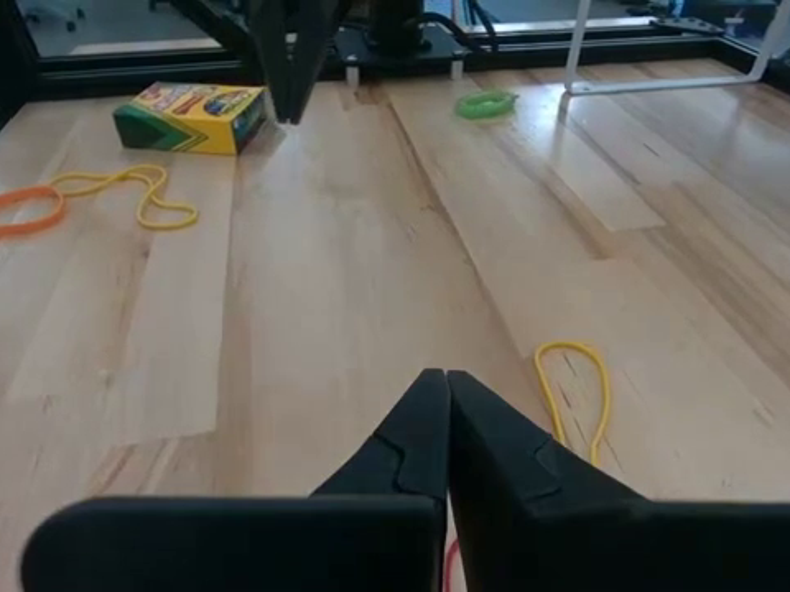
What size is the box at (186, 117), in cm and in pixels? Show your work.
Actual span ≈ 11.1 cm
Opposite edges: (114, 113), (262, 122)
Apparent span = sqrt((262 - 114)^2 + (122 - 113)^2) = 148 px
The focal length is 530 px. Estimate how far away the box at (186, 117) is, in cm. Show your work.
Distance from the camera = focal length * actual span / apparent span = 530 * 11.1 / 148 = 39.8 cm
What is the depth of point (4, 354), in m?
0.251
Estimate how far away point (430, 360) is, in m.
0.249
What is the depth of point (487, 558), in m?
0.071
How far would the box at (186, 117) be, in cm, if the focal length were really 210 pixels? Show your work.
Distance from the camera = focal length * actual span / apparent span = 210 * 11.1 / 148 = 15.8 cm
